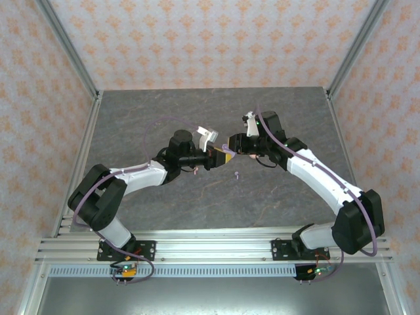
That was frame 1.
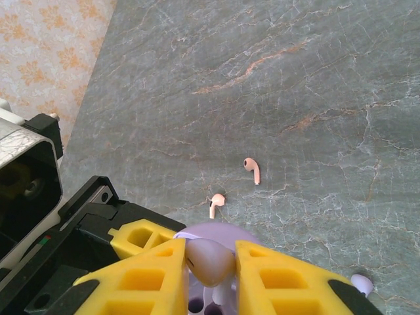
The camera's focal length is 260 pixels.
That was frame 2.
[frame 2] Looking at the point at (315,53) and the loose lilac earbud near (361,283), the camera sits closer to the loose lilac earbud near (361,283).
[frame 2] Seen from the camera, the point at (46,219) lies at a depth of thirteen centimetres.
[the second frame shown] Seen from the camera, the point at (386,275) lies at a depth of twenty-one centimetres.
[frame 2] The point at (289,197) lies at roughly twenty-eight centimetres from the camera.
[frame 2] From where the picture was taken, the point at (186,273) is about eight centimetres away.
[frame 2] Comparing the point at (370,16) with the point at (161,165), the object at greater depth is the point at (161,165).
